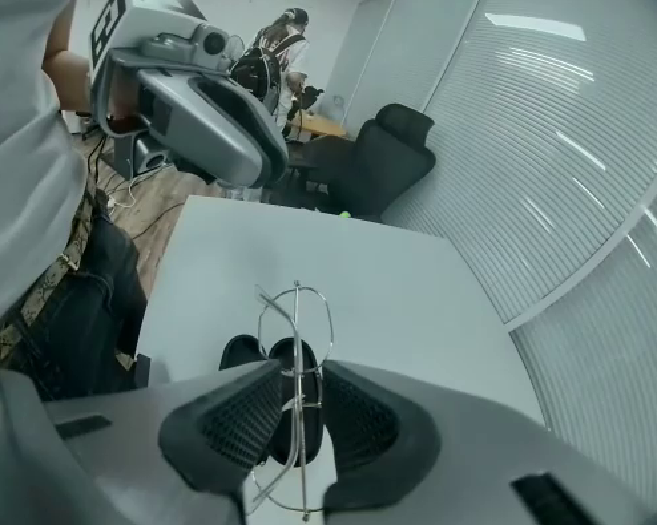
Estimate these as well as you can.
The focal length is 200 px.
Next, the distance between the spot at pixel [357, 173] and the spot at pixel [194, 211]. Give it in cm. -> 95.6 centimetres.
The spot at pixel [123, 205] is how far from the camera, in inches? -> 39.9 inches.
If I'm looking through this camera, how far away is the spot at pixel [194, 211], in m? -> 0.384 metres.
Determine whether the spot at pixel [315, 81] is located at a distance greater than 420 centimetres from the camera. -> No.
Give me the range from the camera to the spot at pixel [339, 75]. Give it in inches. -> 69.5 inches.
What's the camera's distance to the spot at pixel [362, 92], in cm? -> 143.7 centimetres.
